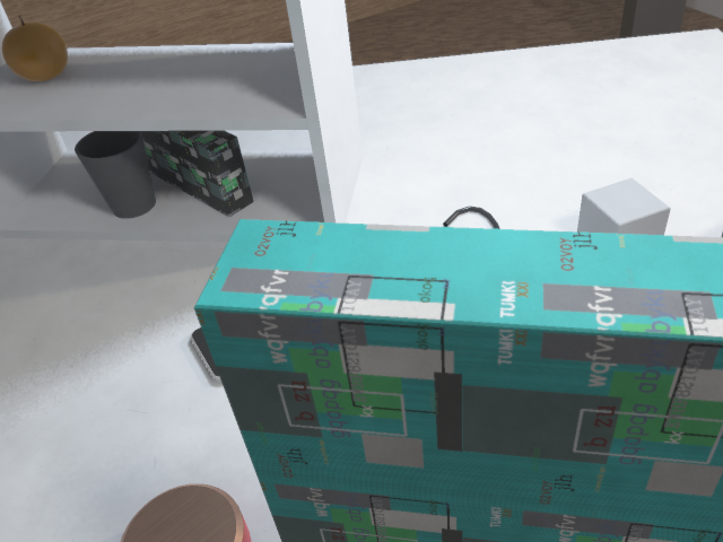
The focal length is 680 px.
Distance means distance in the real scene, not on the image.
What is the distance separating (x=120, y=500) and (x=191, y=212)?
13.96 inches

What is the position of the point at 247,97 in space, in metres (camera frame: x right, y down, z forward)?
(-0.113, -0.172, 0.680)

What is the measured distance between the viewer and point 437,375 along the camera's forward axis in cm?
22.3

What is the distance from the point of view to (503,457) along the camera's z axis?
248 mm

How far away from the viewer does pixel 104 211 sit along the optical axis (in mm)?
805

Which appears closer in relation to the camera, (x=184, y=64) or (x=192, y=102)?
(x=192, y=102)

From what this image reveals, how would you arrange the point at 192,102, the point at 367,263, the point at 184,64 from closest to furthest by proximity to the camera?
the point at 367,263 < the point at 192,102 < the point at 184,64

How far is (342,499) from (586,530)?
0.332 feet

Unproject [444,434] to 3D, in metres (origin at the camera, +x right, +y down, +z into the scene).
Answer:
(0.030, 0.059, 0.245)

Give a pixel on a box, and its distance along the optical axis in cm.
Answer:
(201,166), 74.7 cm

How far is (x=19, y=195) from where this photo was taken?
2.738 ft

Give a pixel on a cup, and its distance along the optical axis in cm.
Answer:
(119, 171), 74.0 cm

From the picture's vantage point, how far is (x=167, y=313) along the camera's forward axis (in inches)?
26.82

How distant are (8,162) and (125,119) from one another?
23.6 centimetres

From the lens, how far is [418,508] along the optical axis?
284mm

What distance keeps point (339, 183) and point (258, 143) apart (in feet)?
0.753

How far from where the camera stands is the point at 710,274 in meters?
0.209

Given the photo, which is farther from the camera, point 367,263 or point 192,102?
point 192,102

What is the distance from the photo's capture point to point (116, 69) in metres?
0.761
